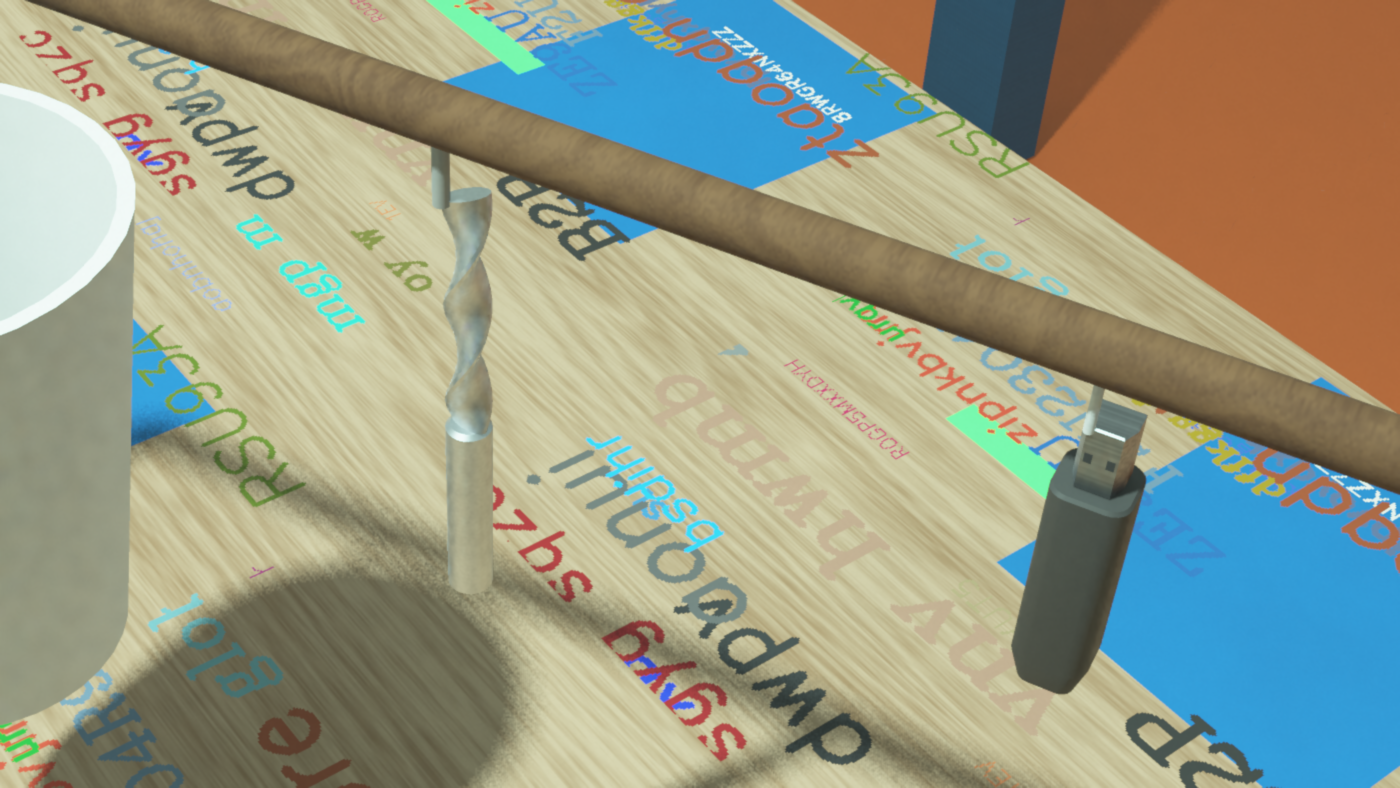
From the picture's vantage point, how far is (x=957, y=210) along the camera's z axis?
0.677 metres

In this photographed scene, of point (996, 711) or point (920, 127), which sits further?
point (920, 127)

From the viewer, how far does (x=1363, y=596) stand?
1.823ft

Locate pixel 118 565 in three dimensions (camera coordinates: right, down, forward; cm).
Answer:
(-11.1, 3.3, 40.1)

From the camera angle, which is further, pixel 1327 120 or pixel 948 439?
pixel 1327 120

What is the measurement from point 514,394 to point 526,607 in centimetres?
8.2

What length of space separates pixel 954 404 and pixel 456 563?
24.6 centimetres

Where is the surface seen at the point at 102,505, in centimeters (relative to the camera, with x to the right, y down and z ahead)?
(-10.8, 2.0, 38.1)

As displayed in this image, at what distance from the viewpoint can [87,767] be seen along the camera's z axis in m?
0.487

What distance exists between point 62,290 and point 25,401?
0.065 ft

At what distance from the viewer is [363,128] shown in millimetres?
690

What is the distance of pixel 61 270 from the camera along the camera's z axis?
396mm

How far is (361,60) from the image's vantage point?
0.330 m

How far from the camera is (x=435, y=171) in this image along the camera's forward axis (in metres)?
0.334

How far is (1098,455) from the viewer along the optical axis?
1.003ft

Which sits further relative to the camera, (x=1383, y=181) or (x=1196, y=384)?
(x=1383, y=181)

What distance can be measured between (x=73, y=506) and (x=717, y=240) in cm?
13.5

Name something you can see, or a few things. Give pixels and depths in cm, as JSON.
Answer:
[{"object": "plug", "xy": [1080, 552], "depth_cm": 31.4}]
